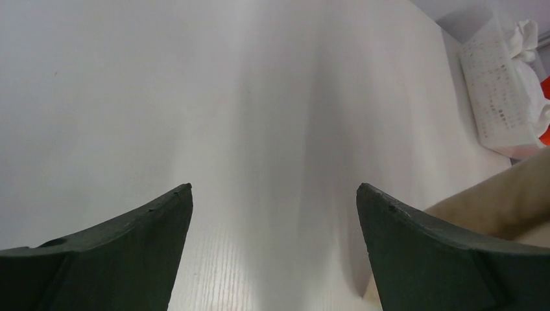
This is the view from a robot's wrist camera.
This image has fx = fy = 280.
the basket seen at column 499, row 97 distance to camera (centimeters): 61
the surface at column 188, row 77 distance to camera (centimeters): 28
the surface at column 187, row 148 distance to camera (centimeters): 26
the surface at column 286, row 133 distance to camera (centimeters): 33
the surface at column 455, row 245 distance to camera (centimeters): 7
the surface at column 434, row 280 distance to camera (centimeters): 8
